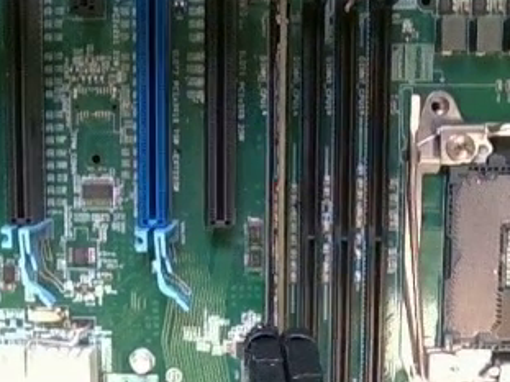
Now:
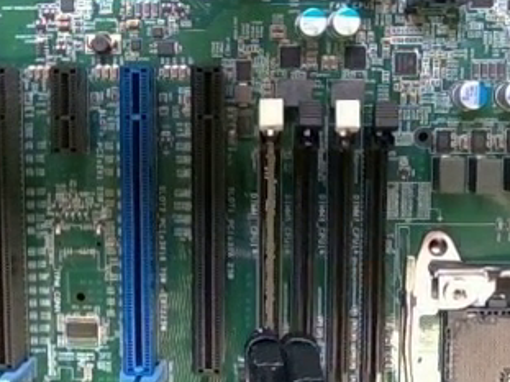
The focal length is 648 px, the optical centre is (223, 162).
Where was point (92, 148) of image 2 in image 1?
[108, 13]
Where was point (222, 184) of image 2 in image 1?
[233, 45]
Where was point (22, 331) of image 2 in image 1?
[40, 192]
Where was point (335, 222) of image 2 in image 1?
[342, 83]
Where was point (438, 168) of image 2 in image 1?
[440, 29]
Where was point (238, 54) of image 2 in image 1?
out of view
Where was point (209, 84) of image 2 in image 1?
out of view
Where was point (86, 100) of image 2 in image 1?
out of view
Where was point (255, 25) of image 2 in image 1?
out of view
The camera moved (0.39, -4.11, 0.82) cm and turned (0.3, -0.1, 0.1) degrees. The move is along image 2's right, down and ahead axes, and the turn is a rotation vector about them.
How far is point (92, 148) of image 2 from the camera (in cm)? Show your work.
Same point in image 1: (108, 13)
Lens distortion: small
With the camera's turn undone = (108, 13) rotated by (-0.3, 0.1, -0.1) degrees = (109, 17)
Disparity in y = 17 − 148 = -131 px
Pixels from centre = 17 − 162 = -145 px
Depth = (focal length × move down − pixels from centre × move ahead) ÷ disparity = (648 × (-4.11) − (-145) × 0.82) ÷ (-131) = (-2663.28 − (-118.9)) ÷ (-131) = -2544.38 ÷ (-131) = 19.4 cm
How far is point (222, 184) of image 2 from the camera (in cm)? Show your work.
Same point in image 1: (233, 45)
Lens distortion: small
With the camera's turn undone = (233, 45) rotated by (-0.3, 0.1, -0.1) degrees = (234, 48)
Disparity in y = 48 − 184 = -136 px
Pixels from centre = 48 − 162 = -114 px
Depth = (focal length × move down − pixels from centre × move ahead) ÷ disparity = (648 × (-4.11) − (-114) × 0.82) ÷ (-136) = (-2663.28 − (-93.48)) ÷ (-136) = -2569.8 ÷ (-136) = 18.9 cm
